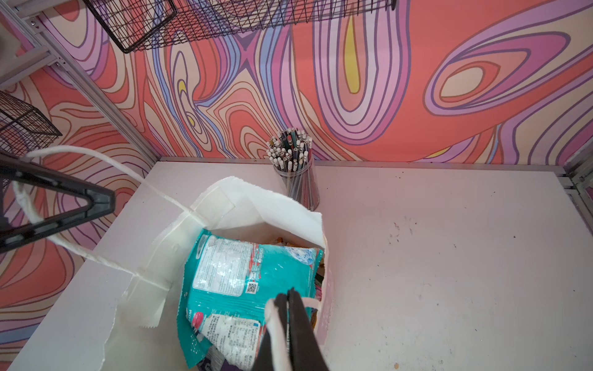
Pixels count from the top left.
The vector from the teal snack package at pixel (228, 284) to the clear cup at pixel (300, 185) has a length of 252 mm.
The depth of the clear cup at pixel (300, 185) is 440 mm.
